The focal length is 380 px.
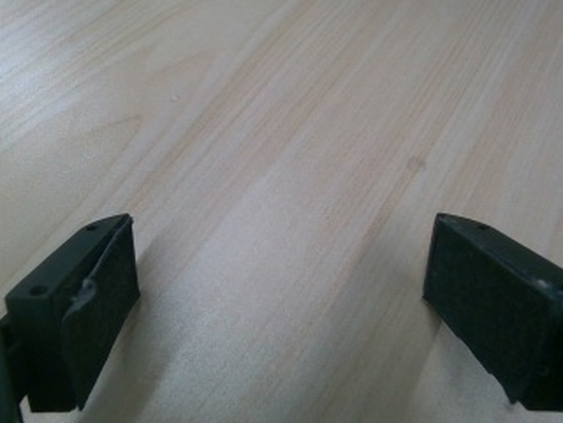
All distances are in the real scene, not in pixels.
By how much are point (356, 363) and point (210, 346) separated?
0.038 meters

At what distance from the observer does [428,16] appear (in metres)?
0.170

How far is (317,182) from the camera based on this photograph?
0.126 metres

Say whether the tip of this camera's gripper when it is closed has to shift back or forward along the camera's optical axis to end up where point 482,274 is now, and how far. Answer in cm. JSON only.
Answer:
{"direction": "back", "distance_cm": 3.6}

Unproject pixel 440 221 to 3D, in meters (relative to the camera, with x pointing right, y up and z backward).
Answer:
(0.036, -0.002, -0.091)

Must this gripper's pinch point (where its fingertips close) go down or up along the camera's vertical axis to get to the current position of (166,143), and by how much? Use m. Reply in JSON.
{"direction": "up", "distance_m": 0.031}

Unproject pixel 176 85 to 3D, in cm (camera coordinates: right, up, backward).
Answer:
(-4.0, 4.7, -14.0)

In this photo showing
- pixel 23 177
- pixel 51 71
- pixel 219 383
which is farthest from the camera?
pixel 51 71

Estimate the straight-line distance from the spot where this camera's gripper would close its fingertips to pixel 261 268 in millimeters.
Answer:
11

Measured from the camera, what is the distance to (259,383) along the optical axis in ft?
0.317

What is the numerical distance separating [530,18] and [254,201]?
0.491ft

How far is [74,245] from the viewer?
7.2cm

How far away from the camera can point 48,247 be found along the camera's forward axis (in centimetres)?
10.7

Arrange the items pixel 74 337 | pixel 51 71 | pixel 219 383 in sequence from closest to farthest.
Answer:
1. pixel 74 337
2. pixel 219 383
3. pixel 51 71

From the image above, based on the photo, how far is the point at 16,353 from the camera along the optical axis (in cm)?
5.7

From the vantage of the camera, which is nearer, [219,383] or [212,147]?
[219,383]

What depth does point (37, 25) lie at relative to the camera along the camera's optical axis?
15.0 centimetres

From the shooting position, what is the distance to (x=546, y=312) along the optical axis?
65 mm

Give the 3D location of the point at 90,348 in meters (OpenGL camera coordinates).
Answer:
(-0.035, -0.025, -0.067)

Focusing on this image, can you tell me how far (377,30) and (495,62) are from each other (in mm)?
47

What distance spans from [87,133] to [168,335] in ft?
0.249

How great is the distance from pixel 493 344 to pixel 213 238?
0.073m

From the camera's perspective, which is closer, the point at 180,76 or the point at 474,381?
the point at 474,381

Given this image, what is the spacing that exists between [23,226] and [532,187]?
16.1 centimetres

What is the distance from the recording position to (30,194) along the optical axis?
0.114m

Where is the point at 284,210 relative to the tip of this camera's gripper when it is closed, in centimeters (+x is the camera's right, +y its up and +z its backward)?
(0.2, 0.8, -0.6)

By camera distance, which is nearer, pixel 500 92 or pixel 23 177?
pixel 23 177
